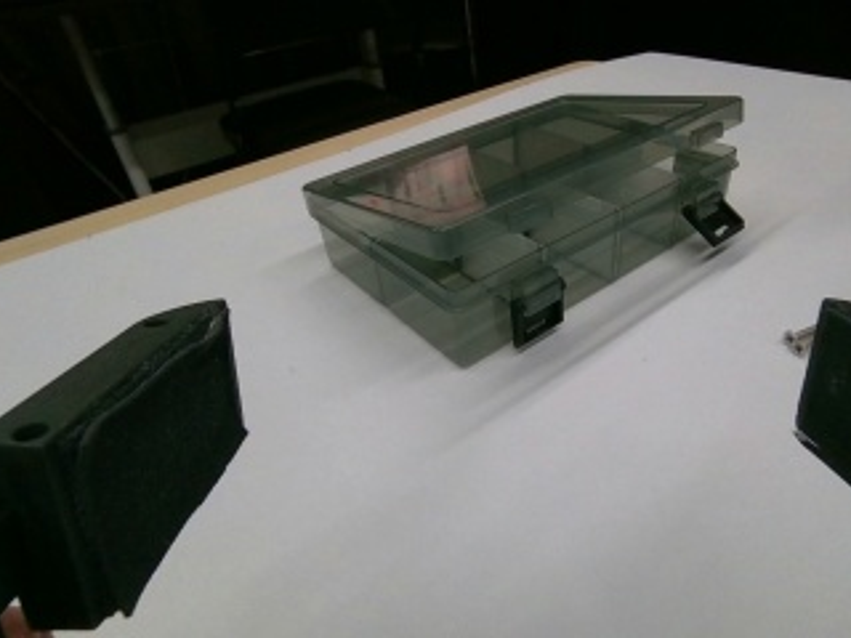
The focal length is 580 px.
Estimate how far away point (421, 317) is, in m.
0.25
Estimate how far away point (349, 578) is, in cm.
17.5
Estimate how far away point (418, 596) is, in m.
0.17
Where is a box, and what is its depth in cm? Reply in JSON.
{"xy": [493, 221], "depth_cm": 21.8}
